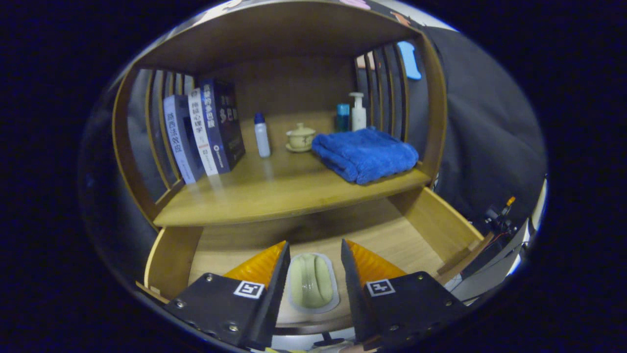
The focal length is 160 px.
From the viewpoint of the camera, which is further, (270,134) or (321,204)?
(270,134)

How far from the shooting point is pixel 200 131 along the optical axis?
10.87 inches

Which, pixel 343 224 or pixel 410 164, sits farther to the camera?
pixel 343 224

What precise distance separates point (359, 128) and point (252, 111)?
33.1cm

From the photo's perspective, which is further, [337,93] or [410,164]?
[337,93]

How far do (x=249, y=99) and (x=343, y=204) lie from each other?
0.441 m

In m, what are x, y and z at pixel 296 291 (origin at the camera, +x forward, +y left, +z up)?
(0.180, 0.031, -0.182)

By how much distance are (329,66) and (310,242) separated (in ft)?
1.894

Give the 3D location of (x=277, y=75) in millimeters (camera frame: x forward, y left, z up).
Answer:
(375, 123, 378)

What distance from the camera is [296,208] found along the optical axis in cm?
21.2

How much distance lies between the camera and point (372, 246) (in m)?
0.264

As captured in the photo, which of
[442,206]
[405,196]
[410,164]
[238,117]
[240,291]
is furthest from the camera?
[238,117]

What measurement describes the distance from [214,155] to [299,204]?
0.258 meters

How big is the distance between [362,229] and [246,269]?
0.269m

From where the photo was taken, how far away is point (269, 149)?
0.409 meters

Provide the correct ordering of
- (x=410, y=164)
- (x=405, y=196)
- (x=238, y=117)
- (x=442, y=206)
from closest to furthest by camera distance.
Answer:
(x=442, y=206) < (x=410, y=164) < (x=405, y=196) < (x=238, y=117)

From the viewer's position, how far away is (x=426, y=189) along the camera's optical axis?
255 millimetres

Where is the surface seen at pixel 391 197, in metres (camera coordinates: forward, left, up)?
(0.370, -0.184, -0.043)

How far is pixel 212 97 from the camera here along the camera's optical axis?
0.245 m

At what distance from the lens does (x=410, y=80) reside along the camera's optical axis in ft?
1.645

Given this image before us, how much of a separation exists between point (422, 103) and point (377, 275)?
0.868m

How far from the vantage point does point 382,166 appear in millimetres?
240

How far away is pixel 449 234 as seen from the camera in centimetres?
19.2
